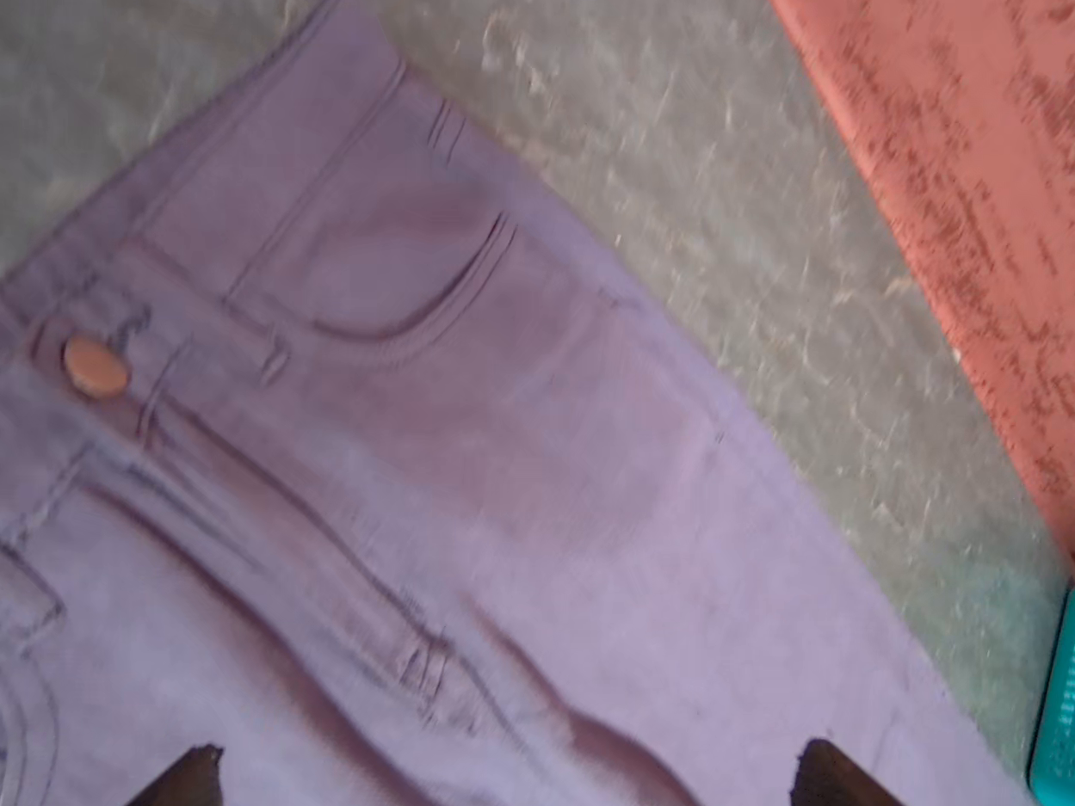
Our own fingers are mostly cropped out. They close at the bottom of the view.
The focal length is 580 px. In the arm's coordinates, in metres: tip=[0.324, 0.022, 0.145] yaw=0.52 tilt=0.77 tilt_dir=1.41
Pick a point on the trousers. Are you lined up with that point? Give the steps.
Trousers: pixel (425, 544)
Where the gripper would land if lowered vertically: (318, 631)
Offset right in the picture ≈ 0.041 m
Offset up in the picture ≈ 0.027 m
Picture right, in the arm's axes = (cos(yaw), sin(yaw)) = (cos(0.52), sin(0.52)) = (0.868, 0.497)
Picture up, in the arm's axes = (-sin(yaw), cos(yaw)) = (-0.497, 0.868)
Move = offset right * picture right + offset up * picture up = 0.041 * (0.868, 0.497) + 0.027 * (-0.497, 0.868) = (0.022, 0.044) m
New position = tip + move = (0.324, 0.022) + (0.022, 0.044) = (0.346, 0.066) m
Length of the move = sqrt(0.022^2 + 0.044^2) = 0.049 m
Lined up (within 0.02 m)? 0.049 >= 0.02, so no
